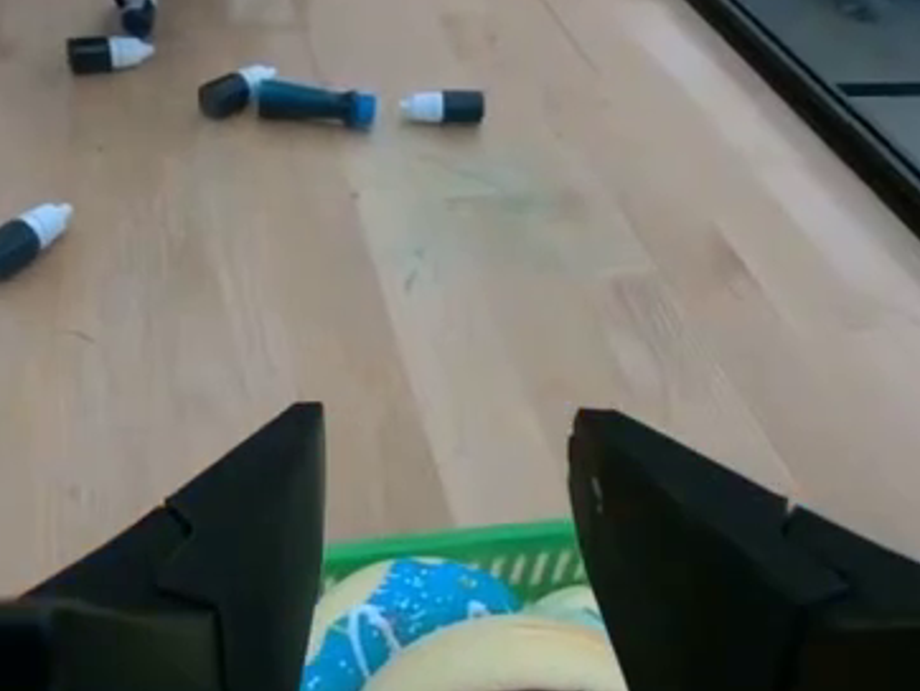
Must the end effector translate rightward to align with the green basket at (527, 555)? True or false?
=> True.
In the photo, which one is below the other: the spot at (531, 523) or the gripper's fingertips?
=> The spot at (531, 523).
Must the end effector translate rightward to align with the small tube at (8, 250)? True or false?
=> False.
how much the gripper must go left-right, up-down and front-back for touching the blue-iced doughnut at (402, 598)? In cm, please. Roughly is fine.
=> 0 centimeters left / 9 centimeters down / 7 centimeters forward.
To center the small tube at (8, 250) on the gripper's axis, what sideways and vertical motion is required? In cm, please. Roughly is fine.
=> 16 centimeters left / 5 centimeters down.
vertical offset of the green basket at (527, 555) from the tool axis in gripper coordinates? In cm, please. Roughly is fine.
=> 10 centimeters down.
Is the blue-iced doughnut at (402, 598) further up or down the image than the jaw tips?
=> Down.
